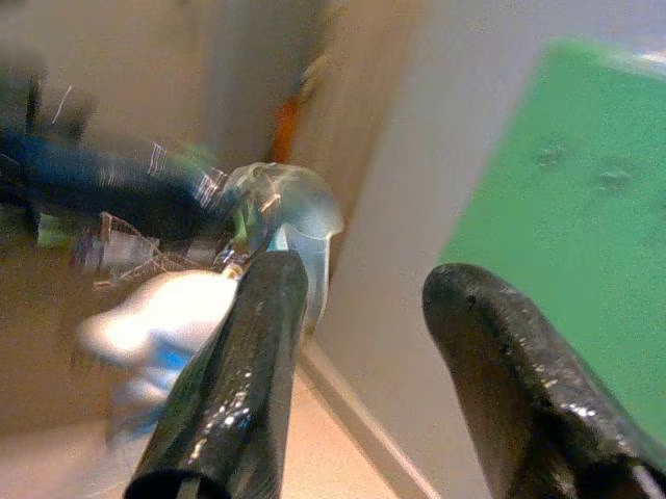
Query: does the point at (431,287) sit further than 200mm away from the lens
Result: No
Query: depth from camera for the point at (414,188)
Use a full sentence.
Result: Seen from the camera, the point at (414,188) lies at a depth of 907mm.
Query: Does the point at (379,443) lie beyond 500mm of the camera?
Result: Yes
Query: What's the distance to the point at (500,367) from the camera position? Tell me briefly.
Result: The depth of the point at (500,367) is 67mm.
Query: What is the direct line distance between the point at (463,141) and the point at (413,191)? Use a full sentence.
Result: A string stretched from the point at (463,141) to the point at (413,191) would measure 147mm.
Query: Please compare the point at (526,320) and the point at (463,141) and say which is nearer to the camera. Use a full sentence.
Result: Weighing the point at (526,320) against the point at (463,141) for camera distance, the nearer is the point at (526,320).
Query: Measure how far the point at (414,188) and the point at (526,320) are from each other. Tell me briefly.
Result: Straight-line distance, the point at (414,188) to the point at (526,320): 861mm.
